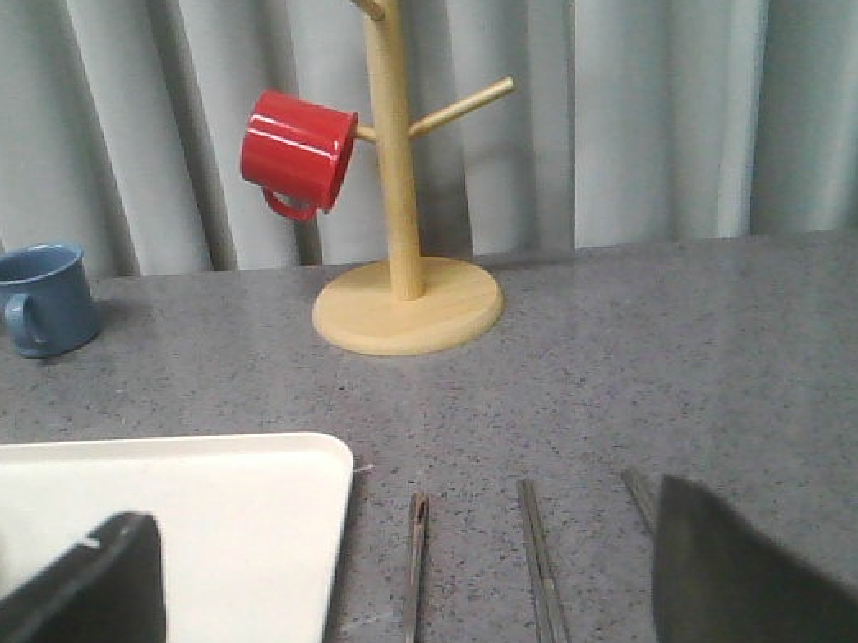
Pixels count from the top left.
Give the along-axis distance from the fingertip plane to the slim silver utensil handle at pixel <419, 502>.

The remaining forward travel before the fingers are even with the slim silver utensil handle at pixel <419, 502> is 27.4 centimetres.

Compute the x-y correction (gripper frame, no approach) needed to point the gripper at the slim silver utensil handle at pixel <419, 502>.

In the gripper frame, pointing the fingers straight at the slim silver utensil handle at pixel <419, 502> calls for a shift of 0.7 centimetres right and 15.9 centimetres down.

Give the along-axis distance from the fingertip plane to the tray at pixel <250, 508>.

The remaining forward travel before the fingers are even with the tray at pixel <250, 508> is 28.2 centimetres.

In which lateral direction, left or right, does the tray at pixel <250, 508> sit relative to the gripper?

To reach the tray at pixel <250, 508>, the hand has to go left.

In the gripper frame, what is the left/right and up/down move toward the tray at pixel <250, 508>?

To line the gripper up with the tray at pixel <250, 508> in its own frame, it should move 8.5 centimetres left and 16.8 centimetres down.

